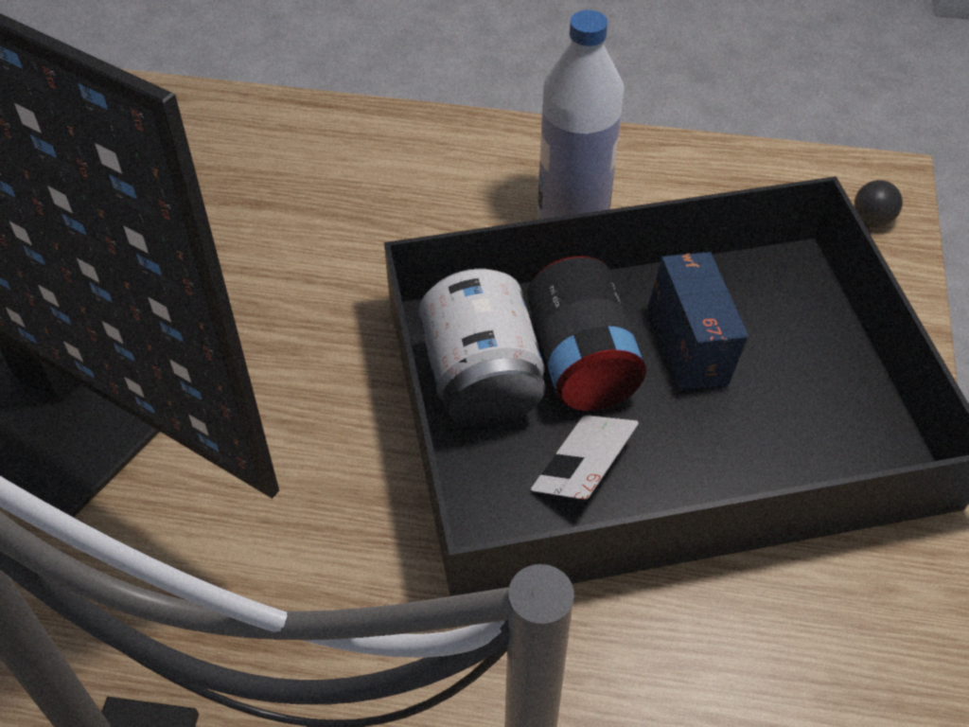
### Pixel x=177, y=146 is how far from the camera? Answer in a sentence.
In camera coordinates, pixel x=177, y=146 has a depth of 53.8 cm.

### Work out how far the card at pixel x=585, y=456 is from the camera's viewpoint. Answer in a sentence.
Relative to the camera, the card at pixel x=585, y=456 sits at a depth of 88.8 cm.

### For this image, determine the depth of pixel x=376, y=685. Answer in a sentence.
The picture puts pixel x=376, y=685 at a depth of 54.8 cm.

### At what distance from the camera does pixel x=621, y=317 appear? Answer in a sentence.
Pixel x=621, y=317 lies at roughly 91.2 cm from the camera.

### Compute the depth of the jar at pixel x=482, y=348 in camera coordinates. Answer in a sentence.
In this image, the depth of the jar at pixel x=482, y=348 is roughly 86.5 cm.

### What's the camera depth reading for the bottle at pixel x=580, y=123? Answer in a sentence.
The bottle at pixel x=580, y=123 lies at roughly 95.2 cm from the camera.

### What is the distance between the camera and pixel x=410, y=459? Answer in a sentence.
From the look of it, pixel x=410, y=459 is 90.9 cm from the camera.

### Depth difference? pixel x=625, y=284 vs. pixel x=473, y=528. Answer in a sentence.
The distance from the camera to pixel x=625, y=284 exceeds that to pixel x=473, y=528 by 15.5 cm.

